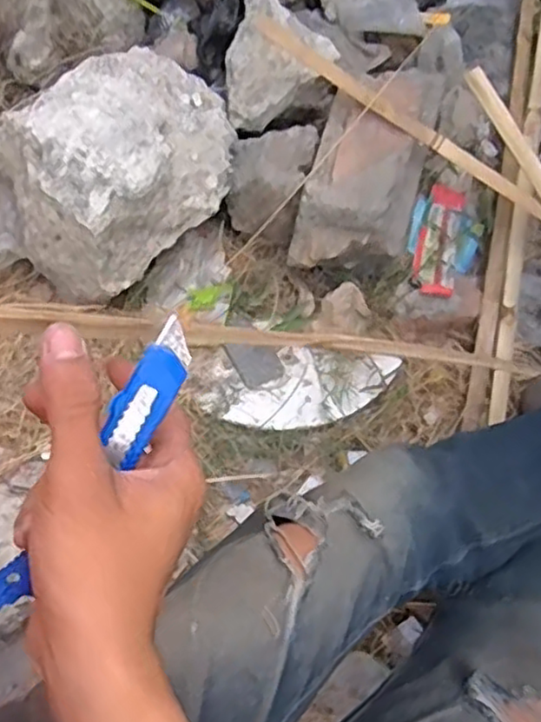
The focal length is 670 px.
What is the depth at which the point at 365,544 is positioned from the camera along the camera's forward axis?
0.520 m

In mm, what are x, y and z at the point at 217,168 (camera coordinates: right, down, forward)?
(-74, -254, 949)

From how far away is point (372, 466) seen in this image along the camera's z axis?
0.562 metres

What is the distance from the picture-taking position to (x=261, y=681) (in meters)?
0.471

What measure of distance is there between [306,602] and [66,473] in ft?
0.994

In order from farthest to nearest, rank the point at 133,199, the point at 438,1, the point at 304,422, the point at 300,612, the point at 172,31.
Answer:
1. the point at 438,1
2. the point at 172,31
3. the point at 304,422
4. the point at 133,199
5. the point at 300,612

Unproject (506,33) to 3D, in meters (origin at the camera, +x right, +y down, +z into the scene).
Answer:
(0.377, -0.520, 1.206)

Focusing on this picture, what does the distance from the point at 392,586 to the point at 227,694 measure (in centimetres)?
15.7

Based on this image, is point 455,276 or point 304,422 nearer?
point 304,422

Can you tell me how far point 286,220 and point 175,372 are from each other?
704 mm

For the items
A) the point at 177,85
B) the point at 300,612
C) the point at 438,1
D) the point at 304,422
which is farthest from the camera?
the point at 438,1

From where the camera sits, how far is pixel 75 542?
0.246 m

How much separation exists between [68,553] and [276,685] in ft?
0.967

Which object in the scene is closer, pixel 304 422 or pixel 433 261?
pixel 304 422

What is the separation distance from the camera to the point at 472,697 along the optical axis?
497 millimetres

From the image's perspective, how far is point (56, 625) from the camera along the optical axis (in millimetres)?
244

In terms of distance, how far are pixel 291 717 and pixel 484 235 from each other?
0.775 meters

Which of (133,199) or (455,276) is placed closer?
(133,199)

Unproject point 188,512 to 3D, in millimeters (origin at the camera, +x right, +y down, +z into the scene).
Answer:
(-35, 66, 284)

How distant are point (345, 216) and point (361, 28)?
0.451m

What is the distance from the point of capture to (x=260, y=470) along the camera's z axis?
876mm

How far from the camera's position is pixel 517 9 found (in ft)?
4.028

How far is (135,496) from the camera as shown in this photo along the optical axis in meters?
0.267
